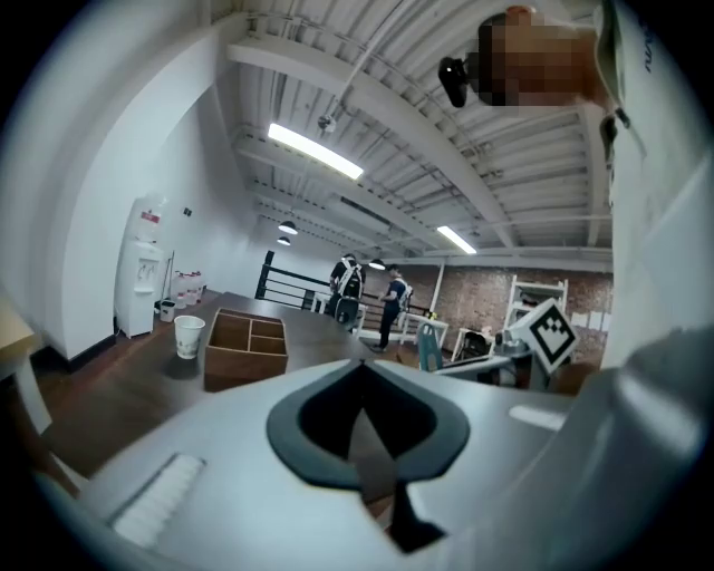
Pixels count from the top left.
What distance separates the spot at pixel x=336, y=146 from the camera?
~6.3 ft
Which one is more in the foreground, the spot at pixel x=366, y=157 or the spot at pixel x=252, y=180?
The spot at pixel x=366, y=157
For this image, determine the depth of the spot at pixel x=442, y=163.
~4.6 ft
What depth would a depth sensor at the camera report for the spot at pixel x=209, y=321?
~1.5 ft
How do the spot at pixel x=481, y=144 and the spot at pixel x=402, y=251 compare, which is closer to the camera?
The spot at pixel x=481, y=144
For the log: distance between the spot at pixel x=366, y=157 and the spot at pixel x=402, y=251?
~10.5 ft
